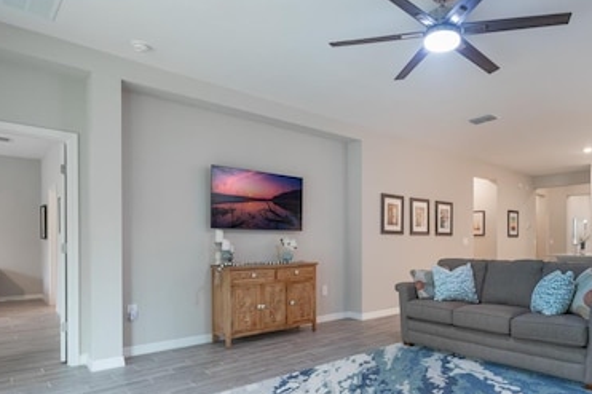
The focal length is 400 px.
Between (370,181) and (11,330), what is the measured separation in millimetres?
4918

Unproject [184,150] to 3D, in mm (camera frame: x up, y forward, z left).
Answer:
(449, 4651, 1124)

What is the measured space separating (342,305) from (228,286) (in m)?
2.09

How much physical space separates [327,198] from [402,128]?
57.7 inches

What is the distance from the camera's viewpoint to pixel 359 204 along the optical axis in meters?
5.68

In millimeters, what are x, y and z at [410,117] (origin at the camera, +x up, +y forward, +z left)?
(1013, 5223, -1530)

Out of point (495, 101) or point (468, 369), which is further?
point (495, 101)

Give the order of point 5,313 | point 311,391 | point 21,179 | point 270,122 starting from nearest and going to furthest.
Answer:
1. point 311,391
2. point 270,122
3. point 5,313
4. point 21,179

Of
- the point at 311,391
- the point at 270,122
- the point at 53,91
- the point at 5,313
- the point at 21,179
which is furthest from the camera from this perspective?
the point at 21,179

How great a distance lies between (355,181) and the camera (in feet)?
19.0

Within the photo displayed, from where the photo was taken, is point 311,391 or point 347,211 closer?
point 311,391

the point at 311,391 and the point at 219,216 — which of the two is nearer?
the point at 311,391

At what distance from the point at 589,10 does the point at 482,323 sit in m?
2.46

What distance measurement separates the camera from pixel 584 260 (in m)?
4.84

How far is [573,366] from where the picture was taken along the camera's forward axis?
2560mm

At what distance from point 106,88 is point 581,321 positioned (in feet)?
14.3

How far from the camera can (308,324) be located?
500 centimetres

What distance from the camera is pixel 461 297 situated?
3.67 meters

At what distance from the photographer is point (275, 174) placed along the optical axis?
5.13 meters

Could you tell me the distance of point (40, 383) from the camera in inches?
133

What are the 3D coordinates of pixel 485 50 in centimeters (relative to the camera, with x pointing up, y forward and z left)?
(122, 334, -162)

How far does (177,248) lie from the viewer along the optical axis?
14.8 feet

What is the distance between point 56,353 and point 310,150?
11.9ft
